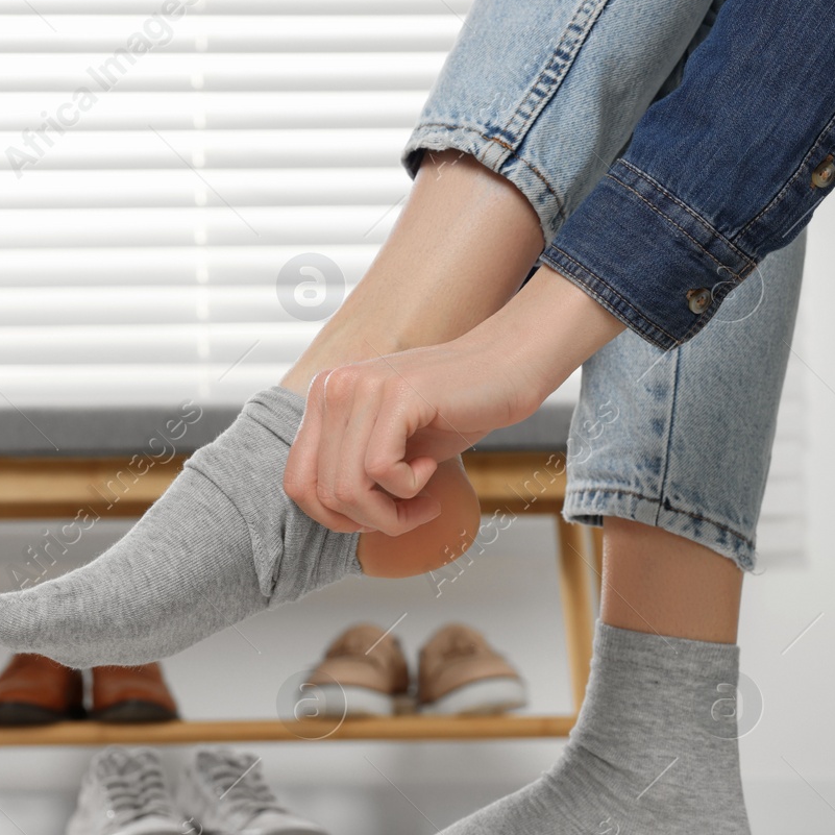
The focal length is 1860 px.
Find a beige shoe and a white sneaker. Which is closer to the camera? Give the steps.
Beige shoe: at (466, 676), depth ≈ 183.4 cm
White sneaker: at (247, 817), depth ≈ 163.3 cm
Compare the depths: 163.3 < 183.4
Closer: white sneaker
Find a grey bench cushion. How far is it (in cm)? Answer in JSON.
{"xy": [57, 436], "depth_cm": 177.0}
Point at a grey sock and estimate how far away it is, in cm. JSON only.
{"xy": [589, 816], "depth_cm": 108.9}
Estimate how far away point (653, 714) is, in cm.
109.9
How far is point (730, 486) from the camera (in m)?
1.094
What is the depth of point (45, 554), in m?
2.080
